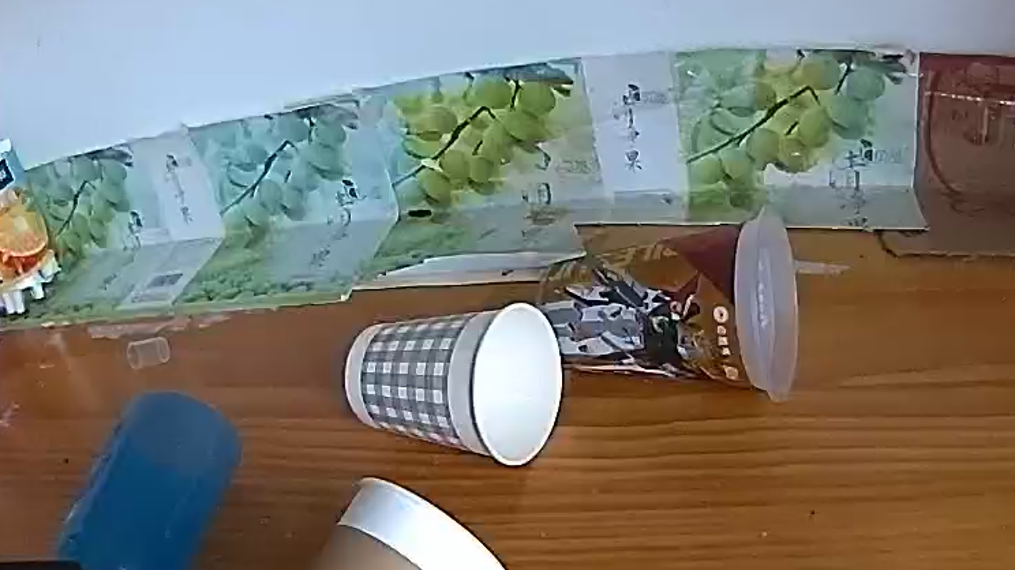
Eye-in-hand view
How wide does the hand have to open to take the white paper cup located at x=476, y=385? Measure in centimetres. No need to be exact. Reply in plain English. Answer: For the white paper cup located at x=476, y=385, the width is 6 cm.
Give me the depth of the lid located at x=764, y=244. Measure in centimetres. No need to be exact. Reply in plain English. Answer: In this image, the depth of the lid located at x=764, y=244 is roughly 36 cm.
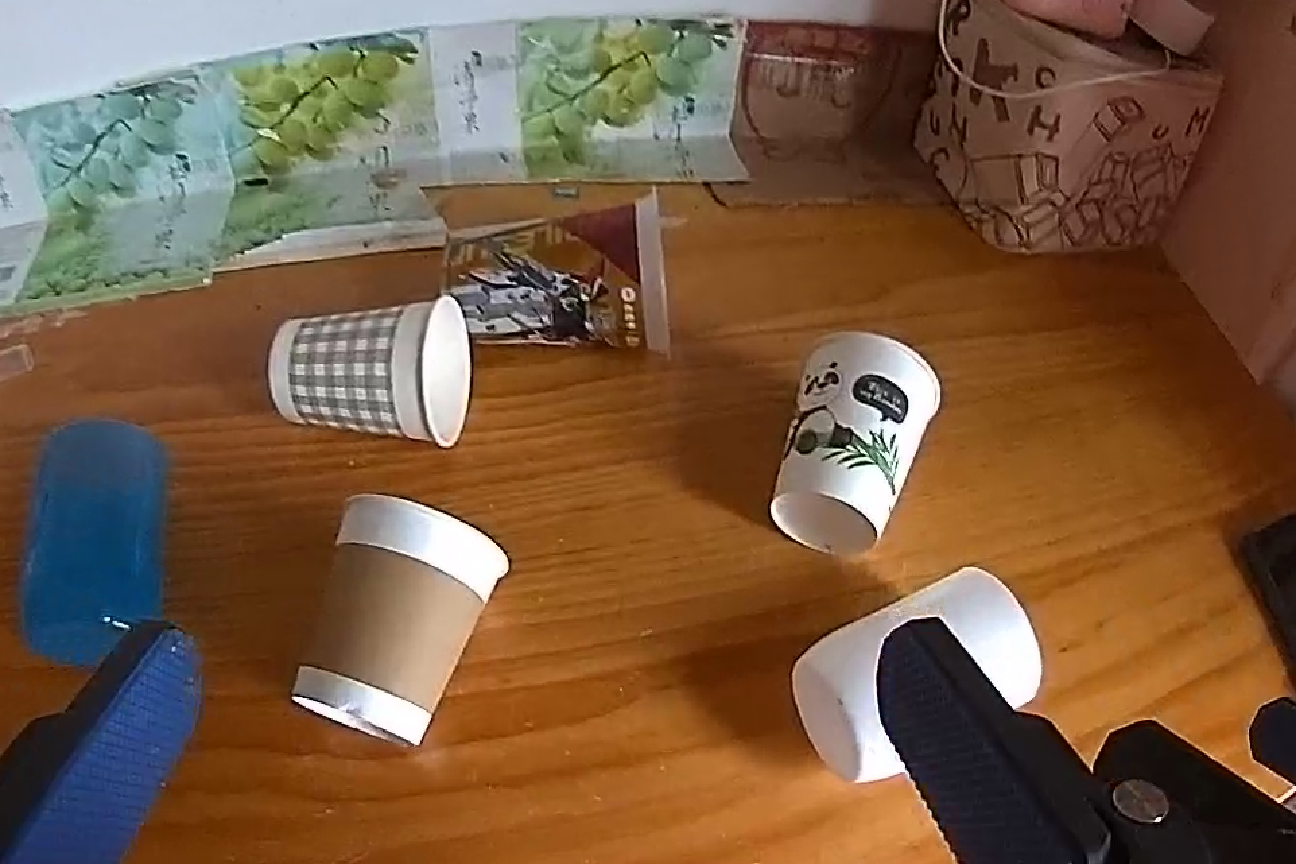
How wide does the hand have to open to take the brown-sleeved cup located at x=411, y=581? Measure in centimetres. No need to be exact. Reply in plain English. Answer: For the brown-sleeved cup located at x=411, y=581, the width is 6 cm.
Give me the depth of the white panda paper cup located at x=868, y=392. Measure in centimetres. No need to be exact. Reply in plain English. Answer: In this image, the depth of the white panda paper cup located at x=868, y=392 is roughly 35 cm.
